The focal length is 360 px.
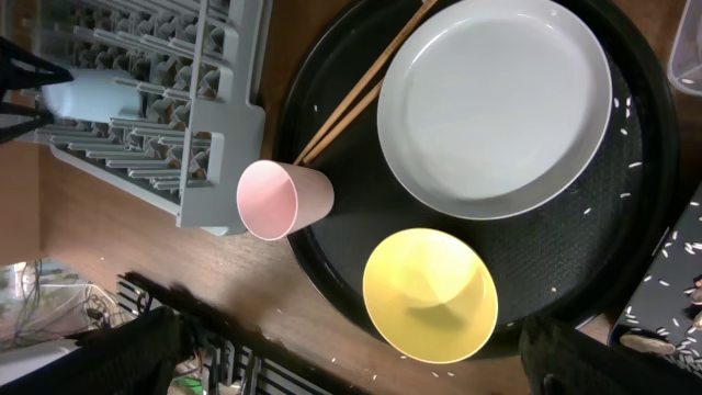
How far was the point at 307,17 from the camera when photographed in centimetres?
40.9

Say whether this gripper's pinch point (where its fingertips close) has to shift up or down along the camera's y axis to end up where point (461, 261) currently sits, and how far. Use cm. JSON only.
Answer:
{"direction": "down", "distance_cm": 2.6}

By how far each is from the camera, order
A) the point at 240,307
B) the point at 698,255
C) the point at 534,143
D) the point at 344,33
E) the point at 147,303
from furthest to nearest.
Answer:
the point at 147,303, the point at 240,307, the point at 344,33, the point at 534,143, the point at 698,255

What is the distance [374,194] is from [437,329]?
14.7 cm

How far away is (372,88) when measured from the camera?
37.1 centimetres

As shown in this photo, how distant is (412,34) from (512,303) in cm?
26.0

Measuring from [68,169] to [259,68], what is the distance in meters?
0.534

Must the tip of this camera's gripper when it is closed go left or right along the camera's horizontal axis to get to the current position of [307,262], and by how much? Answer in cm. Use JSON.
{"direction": "left", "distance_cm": 4.6}

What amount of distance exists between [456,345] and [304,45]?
14.00 inches

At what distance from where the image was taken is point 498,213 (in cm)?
30.4

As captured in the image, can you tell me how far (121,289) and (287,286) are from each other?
13.58 inches

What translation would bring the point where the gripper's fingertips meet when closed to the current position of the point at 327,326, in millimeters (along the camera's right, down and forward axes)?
(-24, 120, 330)

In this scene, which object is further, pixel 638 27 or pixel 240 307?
pixel 240 307

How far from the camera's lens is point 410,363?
375mm

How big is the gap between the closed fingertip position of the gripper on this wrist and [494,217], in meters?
0.243

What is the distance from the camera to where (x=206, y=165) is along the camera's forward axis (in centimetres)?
40.8

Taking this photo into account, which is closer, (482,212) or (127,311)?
(482,212)

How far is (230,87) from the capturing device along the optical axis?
1.278ft

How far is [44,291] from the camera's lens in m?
2.006

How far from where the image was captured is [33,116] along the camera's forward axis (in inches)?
17.47

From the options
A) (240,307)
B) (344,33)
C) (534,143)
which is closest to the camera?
(534,143)

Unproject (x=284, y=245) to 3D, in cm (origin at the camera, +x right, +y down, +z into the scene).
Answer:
(-7.9, 6.1, 44.8)

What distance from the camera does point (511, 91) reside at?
1.003 ft

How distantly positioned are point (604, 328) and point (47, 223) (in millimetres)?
981

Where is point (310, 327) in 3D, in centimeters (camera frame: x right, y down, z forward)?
(-4.5, 16.1, 43.7)

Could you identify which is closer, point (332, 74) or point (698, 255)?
point (698, 255)

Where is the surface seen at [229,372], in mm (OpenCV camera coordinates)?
(-157, 235, 472)
